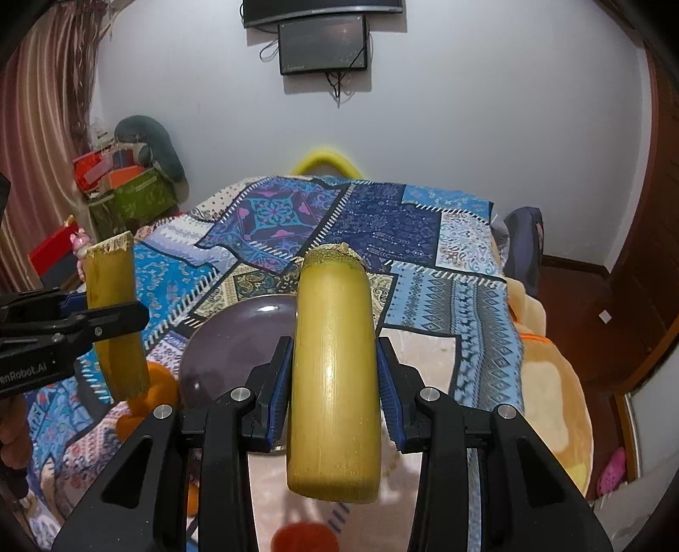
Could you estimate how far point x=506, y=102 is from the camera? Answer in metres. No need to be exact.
0.81

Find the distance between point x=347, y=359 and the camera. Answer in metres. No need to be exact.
0.09

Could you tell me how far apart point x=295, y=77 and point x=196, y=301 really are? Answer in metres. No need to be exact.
1.17

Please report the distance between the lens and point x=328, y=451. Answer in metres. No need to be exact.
0.07

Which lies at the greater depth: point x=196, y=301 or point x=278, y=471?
point x=196, y=301

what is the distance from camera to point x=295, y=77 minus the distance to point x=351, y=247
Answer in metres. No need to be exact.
0.53

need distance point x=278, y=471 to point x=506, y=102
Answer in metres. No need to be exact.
1.47

